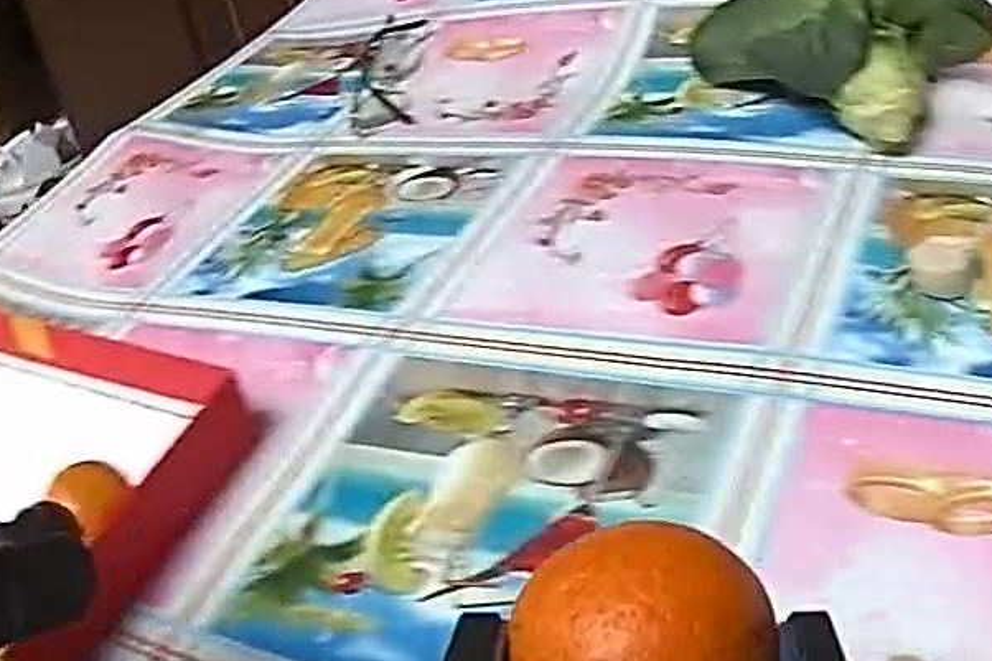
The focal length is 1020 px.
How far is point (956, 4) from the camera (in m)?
0.398
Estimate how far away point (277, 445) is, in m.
0.312
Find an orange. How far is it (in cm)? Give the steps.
Pixel: (643, 638)
Edges: (508, 659), (776, 659)
Size in pixels = 776 − 508 = 268 px
Actual size ≈ 3.0 cm
Distance from the camera = focal length × actual size ÷ size in pixels = 1020 × 3.0 ÷ 268 = 11.4 cm
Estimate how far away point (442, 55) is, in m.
0.546
